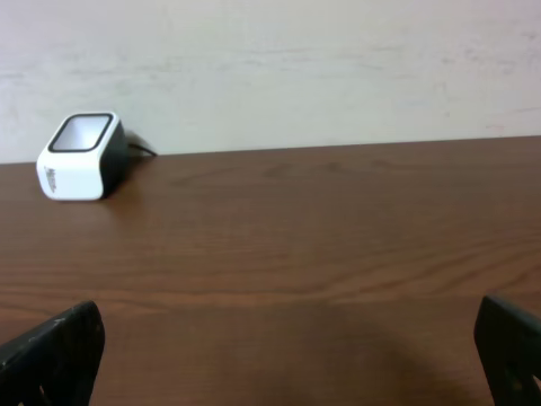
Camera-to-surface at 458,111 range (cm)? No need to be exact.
57 centimeters
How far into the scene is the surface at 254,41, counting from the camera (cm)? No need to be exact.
53 centimeters
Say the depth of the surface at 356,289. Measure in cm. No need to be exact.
33 centimeters
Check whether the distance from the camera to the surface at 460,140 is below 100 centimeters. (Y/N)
Y
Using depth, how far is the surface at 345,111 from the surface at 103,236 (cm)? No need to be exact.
39 centimeters
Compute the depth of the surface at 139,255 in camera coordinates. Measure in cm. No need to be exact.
39 centimeters
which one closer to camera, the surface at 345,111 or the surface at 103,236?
the surface at 103,236
